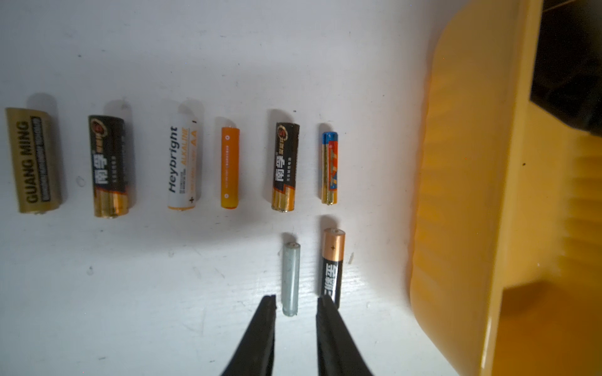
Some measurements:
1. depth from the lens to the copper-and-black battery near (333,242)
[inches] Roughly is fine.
5 in.
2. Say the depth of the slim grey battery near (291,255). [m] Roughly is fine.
0.13 m.
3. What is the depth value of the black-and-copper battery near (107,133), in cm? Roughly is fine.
10 cm.
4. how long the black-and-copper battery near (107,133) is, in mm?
48 mm.
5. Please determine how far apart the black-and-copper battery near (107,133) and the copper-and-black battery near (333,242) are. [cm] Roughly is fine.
13 cm.
